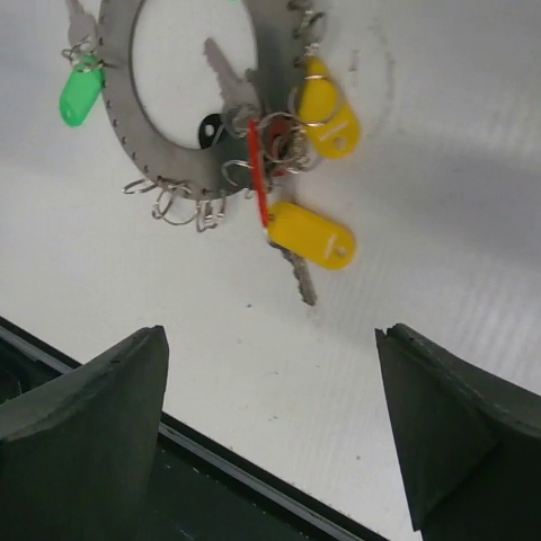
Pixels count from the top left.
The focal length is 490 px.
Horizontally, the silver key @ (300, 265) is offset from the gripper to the right.
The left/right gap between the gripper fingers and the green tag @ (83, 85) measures 11 cm left.
